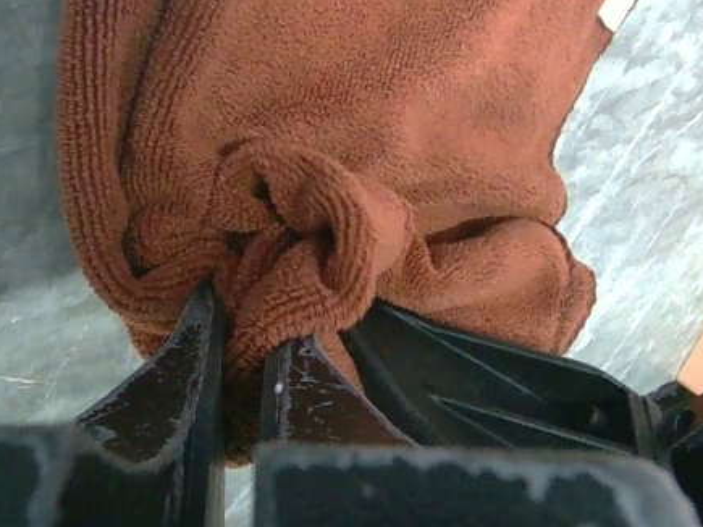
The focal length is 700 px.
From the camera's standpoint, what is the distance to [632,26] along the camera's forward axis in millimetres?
238

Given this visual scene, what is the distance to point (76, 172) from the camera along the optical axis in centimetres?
12.8

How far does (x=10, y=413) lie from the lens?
0.521ft

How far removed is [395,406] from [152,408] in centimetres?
8.2

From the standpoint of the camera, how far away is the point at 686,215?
35.4 cm

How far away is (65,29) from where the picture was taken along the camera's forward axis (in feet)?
0.387

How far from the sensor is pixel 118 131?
0.425 ft

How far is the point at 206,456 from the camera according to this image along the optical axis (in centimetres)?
6.7

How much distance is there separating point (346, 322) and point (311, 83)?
0.174ft

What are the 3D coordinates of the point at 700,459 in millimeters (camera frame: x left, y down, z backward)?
(-80, 45, -170)

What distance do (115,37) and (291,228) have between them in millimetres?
50

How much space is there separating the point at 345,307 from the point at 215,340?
0.029 metres

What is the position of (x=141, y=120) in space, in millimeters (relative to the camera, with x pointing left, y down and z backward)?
(41, -28, -130)

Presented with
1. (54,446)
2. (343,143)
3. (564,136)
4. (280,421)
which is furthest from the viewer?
(564,136)

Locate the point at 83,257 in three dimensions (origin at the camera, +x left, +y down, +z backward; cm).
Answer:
(5.3, -0.1, -13.5)

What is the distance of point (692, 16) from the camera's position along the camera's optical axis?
25.8cm

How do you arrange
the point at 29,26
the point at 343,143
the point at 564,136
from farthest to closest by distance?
1. the point at 564,136
2. the point at 343,143
3. the point at 29,26

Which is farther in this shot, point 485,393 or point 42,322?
point 485,393

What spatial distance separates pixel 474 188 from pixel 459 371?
0.053 meters

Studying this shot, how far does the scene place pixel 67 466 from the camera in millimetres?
36

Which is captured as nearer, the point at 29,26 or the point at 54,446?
the point at 54,446

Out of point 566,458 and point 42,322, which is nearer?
point 566,458
